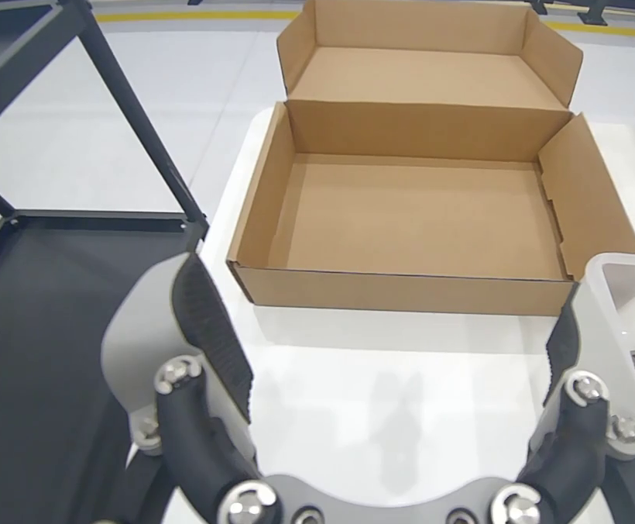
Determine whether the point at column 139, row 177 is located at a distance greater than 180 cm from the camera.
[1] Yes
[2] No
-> [2] No
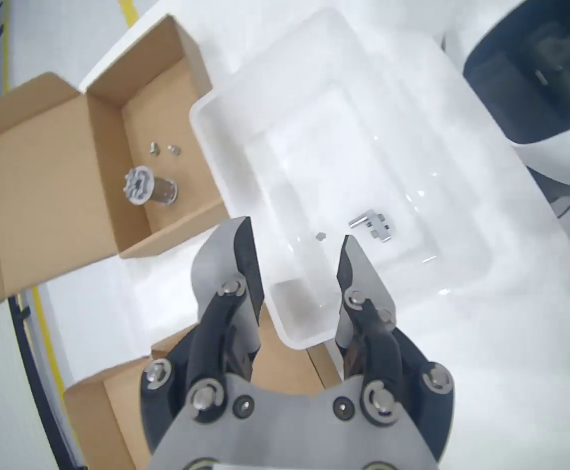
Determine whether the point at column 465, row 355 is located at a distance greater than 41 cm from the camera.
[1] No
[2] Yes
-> [1] No
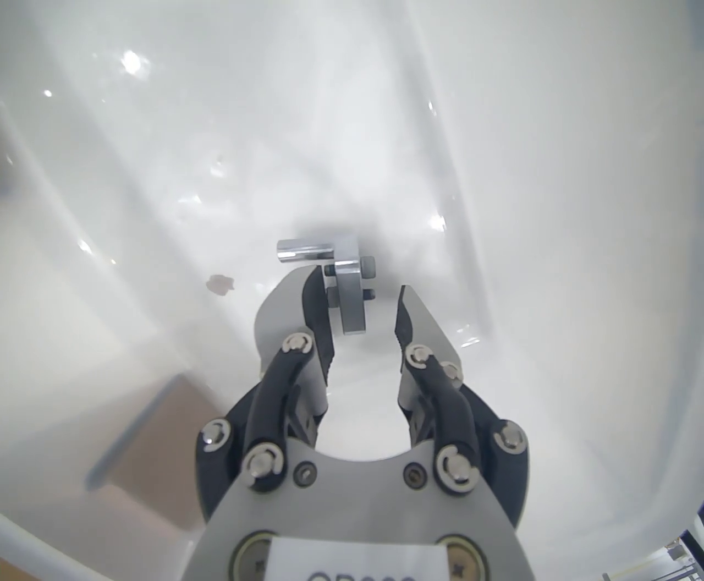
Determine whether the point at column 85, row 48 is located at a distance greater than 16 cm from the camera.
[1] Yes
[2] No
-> [2] No
